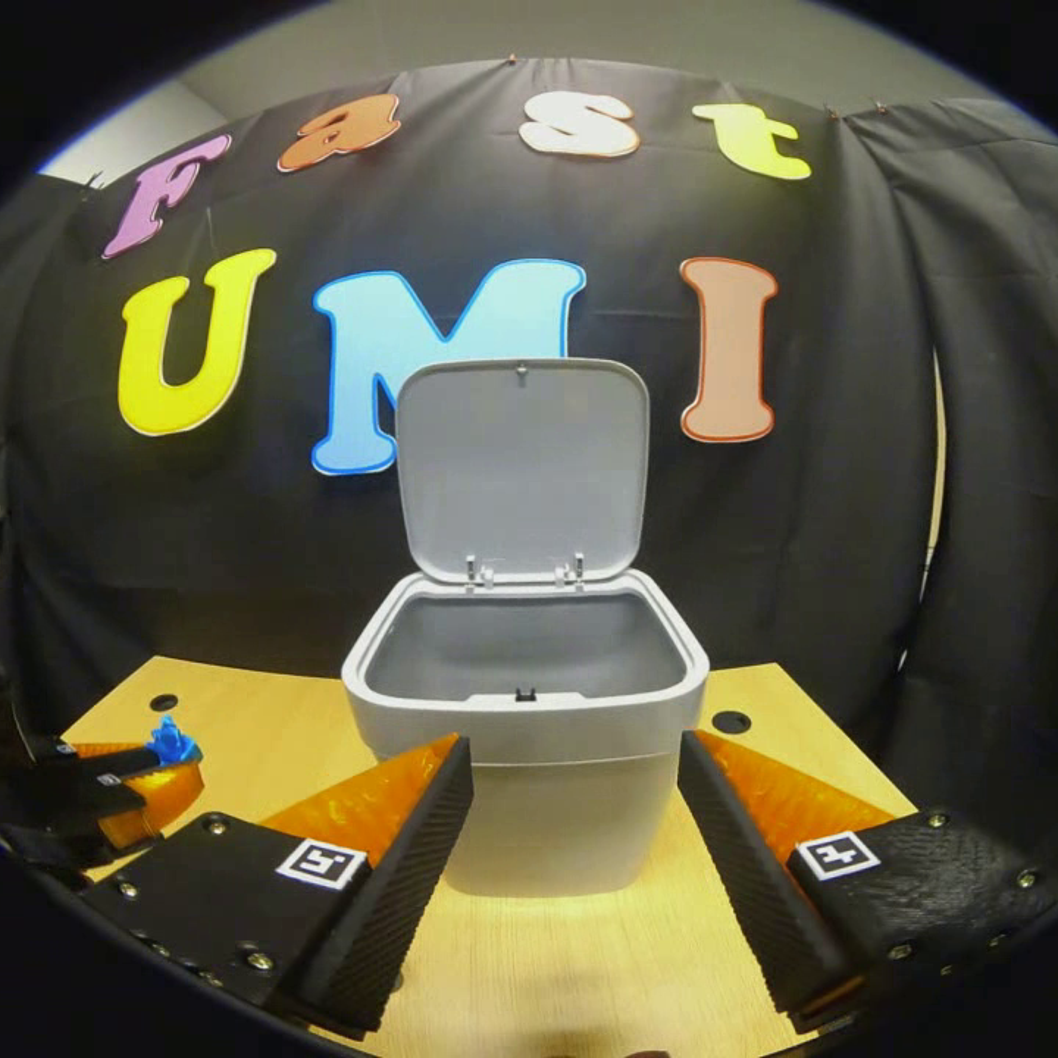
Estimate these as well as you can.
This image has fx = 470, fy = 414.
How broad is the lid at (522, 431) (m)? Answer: Somewhere near 0.192 meters.
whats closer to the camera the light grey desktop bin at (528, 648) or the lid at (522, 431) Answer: That would be the lid.
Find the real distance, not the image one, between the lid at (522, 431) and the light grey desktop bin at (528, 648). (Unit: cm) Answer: ~21.5 centimeters
